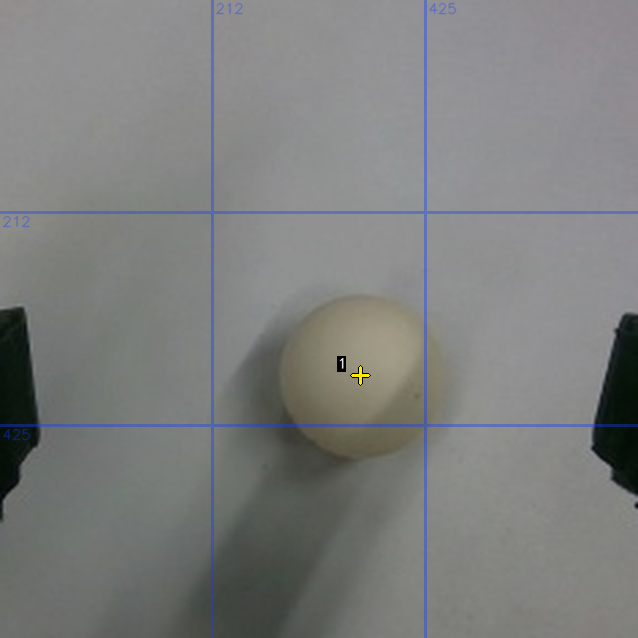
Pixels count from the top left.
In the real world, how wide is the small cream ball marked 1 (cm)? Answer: The small cream ball marked 1: about 3.9cm.
